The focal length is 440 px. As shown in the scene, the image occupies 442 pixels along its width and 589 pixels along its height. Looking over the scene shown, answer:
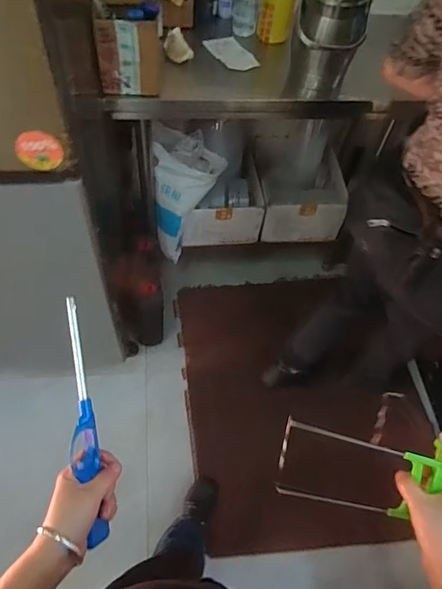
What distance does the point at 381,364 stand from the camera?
1289 mm

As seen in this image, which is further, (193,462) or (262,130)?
(262,130)

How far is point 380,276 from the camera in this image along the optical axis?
0.909 m

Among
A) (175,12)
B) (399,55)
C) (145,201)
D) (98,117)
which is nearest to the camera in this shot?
(399,55)

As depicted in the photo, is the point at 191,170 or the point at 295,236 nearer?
the point at 191,170

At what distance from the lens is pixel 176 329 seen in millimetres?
1620

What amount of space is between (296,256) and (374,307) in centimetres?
60.1

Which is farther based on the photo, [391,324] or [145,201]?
[145,201]

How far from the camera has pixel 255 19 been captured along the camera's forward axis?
4.107 ft

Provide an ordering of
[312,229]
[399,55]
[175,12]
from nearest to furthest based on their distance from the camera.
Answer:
[399,55] → [175,12] → [312,229]

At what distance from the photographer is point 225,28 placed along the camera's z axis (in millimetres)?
1355

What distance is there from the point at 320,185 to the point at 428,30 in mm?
927

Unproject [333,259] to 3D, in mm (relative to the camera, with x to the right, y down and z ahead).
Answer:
(453, -136, 1804)

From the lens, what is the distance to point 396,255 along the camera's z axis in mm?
850

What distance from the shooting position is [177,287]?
1764 mm

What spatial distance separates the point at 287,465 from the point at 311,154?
1.092 metres

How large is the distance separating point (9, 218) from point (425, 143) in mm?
1033

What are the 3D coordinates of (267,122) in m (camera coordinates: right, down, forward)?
(0.161, -0.596, 1.593)

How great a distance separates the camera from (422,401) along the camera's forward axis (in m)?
1.465

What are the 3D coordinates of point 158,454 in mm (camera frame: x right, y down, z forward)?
(-199, 507, 1341)

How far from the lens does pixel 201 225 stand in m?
1.510

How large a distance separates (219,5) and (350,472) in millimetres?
1422

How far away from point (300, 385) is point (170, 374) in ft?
1.486
